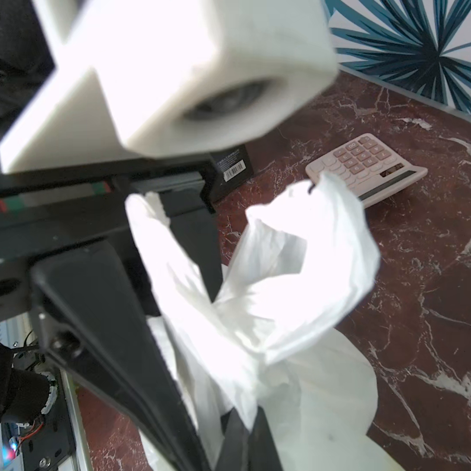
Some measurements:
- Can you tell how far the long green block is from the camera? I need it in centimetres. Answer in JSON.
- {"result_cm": null}
